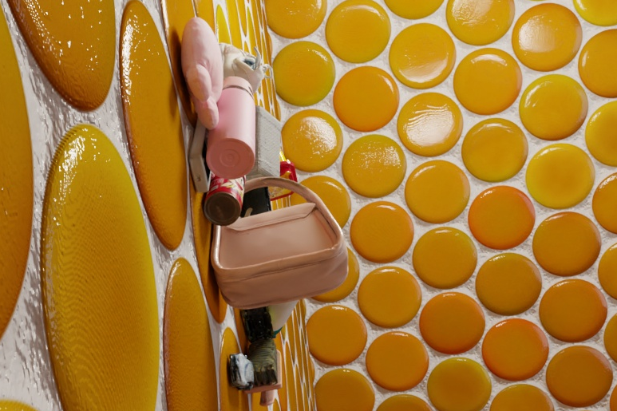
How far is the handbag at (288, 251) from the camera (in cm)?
109.6
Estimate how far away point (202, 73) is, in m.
0.961
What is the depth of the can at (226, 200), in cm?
107.9
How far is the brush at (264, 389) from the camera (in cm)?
124.2
